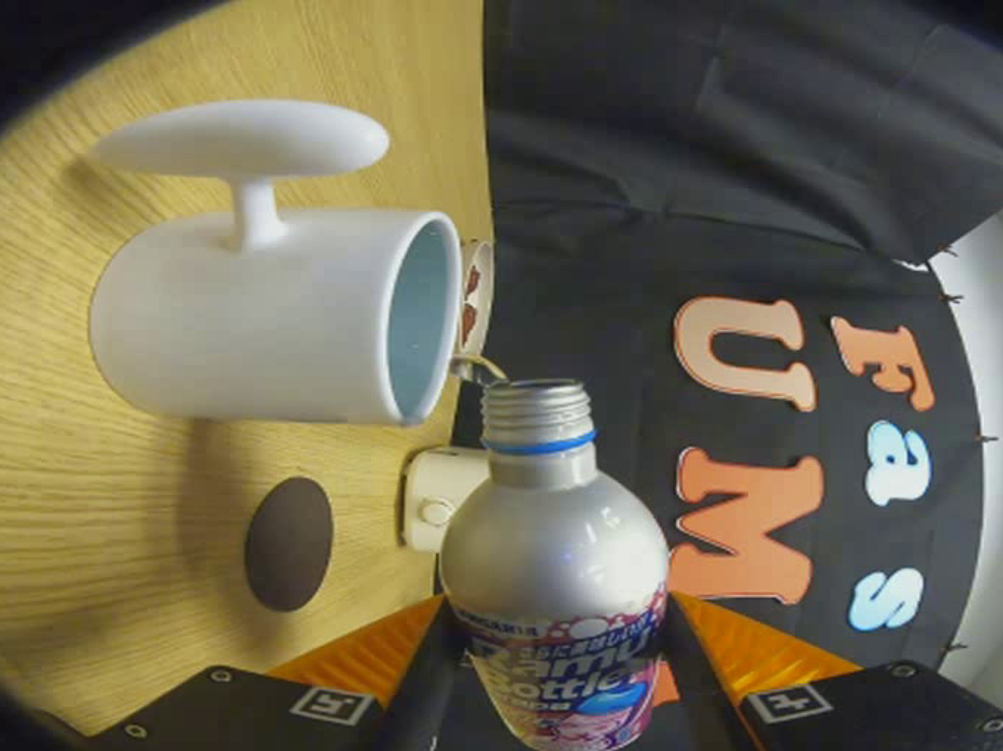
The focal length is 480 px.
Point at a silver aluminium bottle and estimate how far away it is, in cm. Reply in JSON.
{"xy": [553, 557], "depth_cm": 10.9}
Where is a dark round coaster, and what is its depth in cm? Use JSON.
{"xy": [290, 527], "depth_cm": 27.9}
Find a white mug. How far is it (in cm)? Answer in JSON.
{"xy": [310, 355], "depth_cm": 10.4}
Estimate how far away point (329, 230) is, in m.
0.10
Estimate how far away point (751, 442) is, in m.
0.84
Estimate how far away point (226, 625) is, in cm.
20.0
